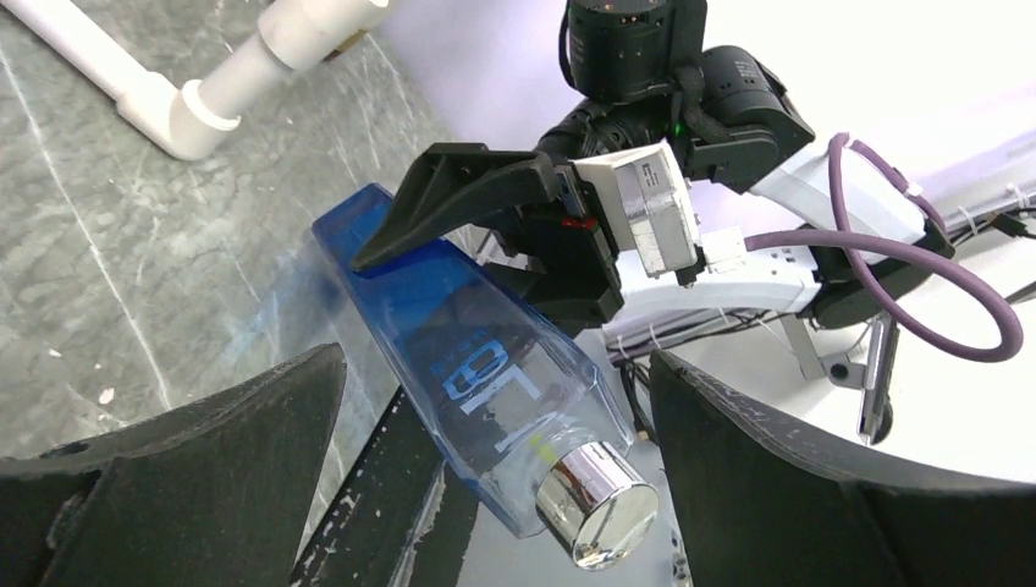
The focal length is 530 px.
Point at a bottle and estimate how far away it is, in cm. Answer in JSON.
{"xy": [501, 382], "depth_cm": 18.8}
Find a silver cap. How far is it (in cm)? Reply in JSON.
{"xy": [595, 495], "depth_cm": 14.0}
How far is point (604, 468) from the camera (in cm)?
14.6
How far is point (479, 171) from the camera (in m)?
0.28
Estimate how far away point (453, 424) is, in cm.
18.5
